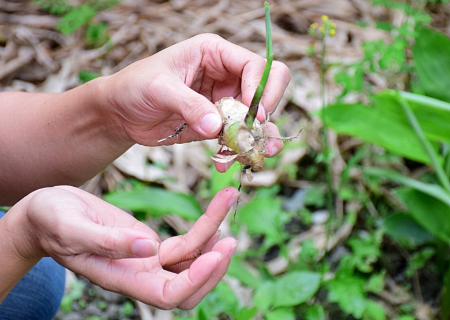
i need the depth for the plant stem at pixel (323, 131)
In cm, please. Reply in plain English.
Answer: From the viewpoint of this photo, the plant stem at pixel (323, 131) is 78.9 centimetres away.
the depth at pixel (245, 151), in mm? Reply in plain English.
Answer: Pixel (245, 151) appears at a camera distance of 597 millimetres.
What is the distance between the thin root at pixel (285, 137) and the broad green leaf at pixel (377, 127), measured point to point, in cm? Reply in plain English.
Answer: A straight line from the thin root at pixel (285, 137) to the broad green leaf at pixel (377, 127) would be 23.9 centimetres long.
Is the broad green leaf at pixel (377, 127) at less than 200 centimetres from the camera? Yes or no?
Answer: Yes
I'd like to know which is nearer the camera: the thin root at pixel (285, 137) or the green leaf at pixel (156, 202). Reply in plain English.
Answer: Comparing how far the thin root at pixel (285, 137) and the green leaf at pixel (156, 202) are from the camera, the nearer is the thin root.
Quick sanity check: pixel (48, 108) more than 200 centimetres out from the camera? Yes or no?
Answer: No
